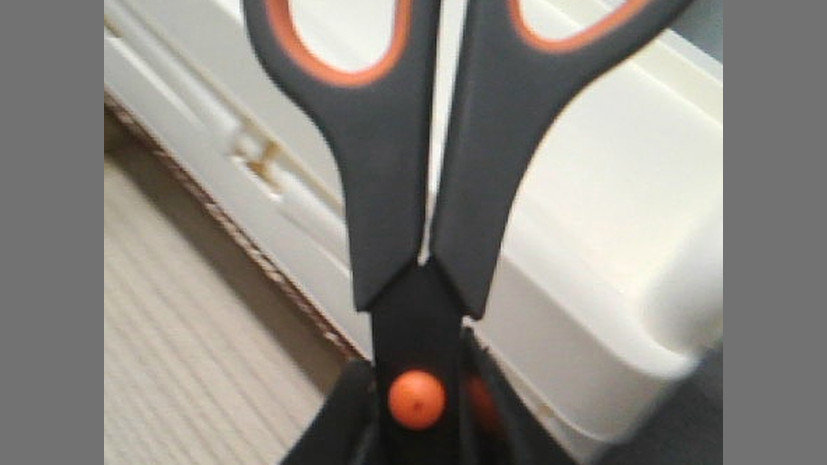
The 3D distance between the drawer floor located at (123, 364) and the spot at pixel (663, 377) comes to 26.8 centimetres.
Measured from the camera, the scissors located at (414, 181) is 9.9 centimetres away.
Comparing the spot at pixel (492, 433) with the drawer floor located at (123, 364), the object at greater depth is the drawer floor located at (123, 364).
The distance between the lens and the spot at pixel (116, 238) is 40.5 centimetres.
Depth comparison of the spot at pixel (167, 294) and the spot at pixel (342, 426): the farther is the spot at pixel (167, 294).
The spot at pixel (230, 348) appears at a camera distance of 38.0 centimetres.
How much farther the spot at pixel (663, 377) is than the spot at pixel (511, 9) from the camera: 12.1 centimetres.
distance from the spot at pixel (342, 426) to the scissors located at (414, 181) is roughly 3.5 centimetres
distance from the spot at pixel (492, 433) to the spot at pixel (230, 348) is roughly 31.5 centimetres
